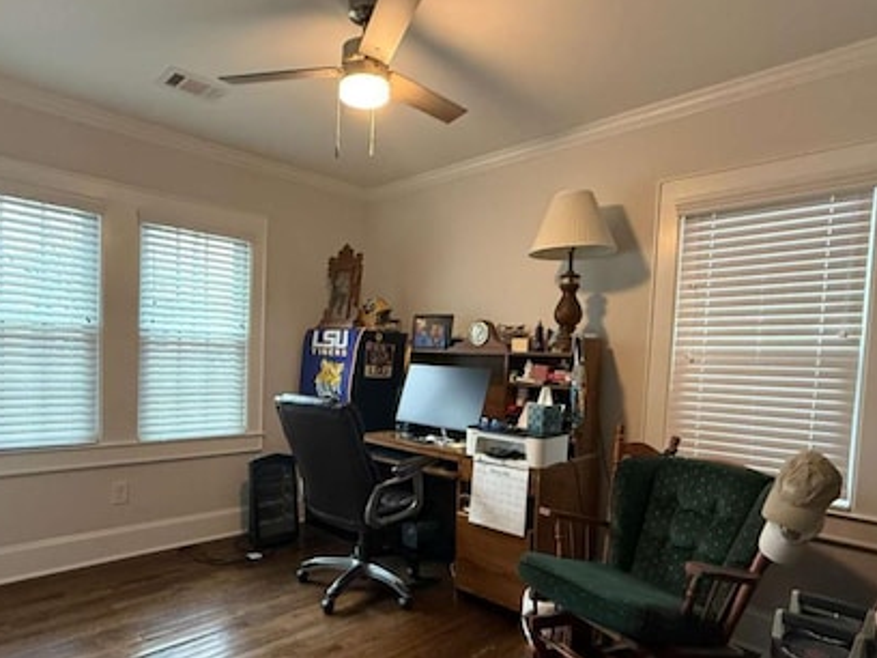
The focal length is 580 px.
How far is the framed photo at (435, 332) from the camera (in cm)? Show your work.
Edge pixels: (411, 332), (452, 332)
Actual size ≈ 27.5 cm
Size in pixels = 452 - 411 = 41 px
Depth = focal length · actual size / size in pixels = 580 · 27.5 / 41 = 389.0 cm
